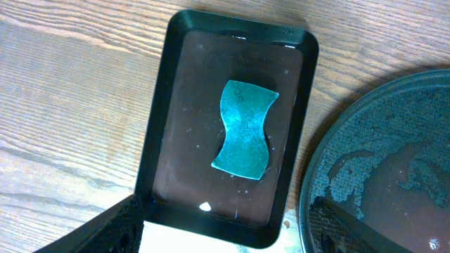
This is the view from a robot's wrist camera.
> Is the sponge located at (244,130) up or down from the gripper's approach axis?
down
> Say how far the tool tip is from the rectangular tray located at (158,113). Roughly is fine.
about 24 cm
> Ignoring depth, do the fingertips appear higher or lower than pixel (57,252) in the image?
higher
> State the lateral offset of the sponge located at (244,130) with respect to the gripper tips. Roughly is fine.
right: 2 cm
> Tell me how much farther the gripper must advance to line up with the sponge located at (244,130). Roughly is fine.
about 19 cm
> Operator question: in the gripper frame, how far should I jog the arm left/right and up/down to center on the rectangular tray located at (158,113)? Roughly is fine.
left: 9 cm; down: 5 cm
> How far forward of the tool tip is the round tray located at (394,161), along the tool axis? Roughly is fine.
about 18 cm
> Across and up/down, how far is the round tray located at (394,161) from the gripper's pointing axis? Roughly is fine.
right: 22 cm; down: 10 cm
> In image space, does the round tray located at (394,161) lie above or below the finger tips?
above
